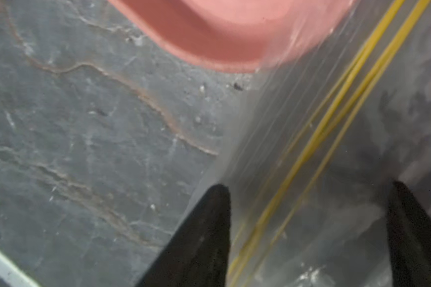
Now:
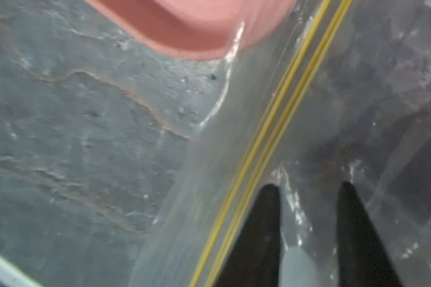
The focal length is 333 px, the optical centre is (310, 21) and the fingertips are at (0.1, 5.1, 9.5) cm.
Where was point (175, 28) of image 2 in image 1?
[197, 29]
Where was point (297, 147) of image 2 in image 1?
[330, 176]
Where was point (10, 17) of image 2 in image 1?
out of view
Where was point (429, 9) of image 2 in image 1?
out of view
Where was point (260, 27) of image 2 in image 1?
[301, 40]
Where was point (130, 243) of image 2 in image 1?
[134, 253]
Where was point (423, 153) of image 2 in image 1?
out of view
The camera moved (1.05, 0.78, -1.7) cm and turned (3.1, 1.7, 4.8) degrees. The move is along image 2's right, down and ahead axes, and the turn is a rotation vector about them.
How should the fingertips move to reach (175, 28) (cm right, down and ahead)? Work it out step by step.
In image 1: (197, 29)
Lens distortion: small
Without the rotation = (197, 29) rotated by (-3.1, -1.7, -4.8) degrees = (187, 57)
Parallax in y = 57 - 28 = 29 px
Pixels from centre = 57 - 21 = 36 px
Depth = (focal length * move down - pixels from centre * move ahead) / parallax = (333 * 0.78 - 36 * (-1.7)) / 29 = (259.74 - (-61.2)) / 29 = 320.94 / 29 = 11.1 cm
Right of the camera = (x - centre x) * depth / focal length = (175 - 310) * 11.1 / 333 = -4.5 cm
Down from the camera = (y - centre y) * depth / focal length = (28 - 21) * 11.1 / 333 = 0.2 cm
Offset = (right, down, depth) - fingertips = (-4.5, 0.2, 11.1) - (0.1, 5.1, 9.5) = (-4.6, -4.9, 1.6) cm
Would closing now pinch that exact spot? no
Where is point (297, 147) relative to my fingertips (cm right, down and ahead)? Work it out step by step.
In image 1: (330, 176)
Lens distortion: small
Without the rotation = (330, 176) rotated by (-3.1, -1.7, -4.8) degrees = (335, 196)
Parallax in y = 196 - 147 = 49 px
Pixels from centre = 196 - 21 = 175 px
Depth = (focal length * move down - pixels from centre * move ahead) / parallax = (333 * 0.78 - 175 * (-1.7)) / 49 = (259.74 - (-297.5)) / 49 = 557.24 / 49 = 11.4 cm
Right of the camera: about -0.4 cm
Down from the camera: about 4.0 cm
Offset = (right, down, depth) - fingertips = (-0.4, 4.0, 11.4) - (0.1, 5.1, 9.5) = (-0.5, -1.1, 1.9) cm
Would closing now pinch that exact spot? no
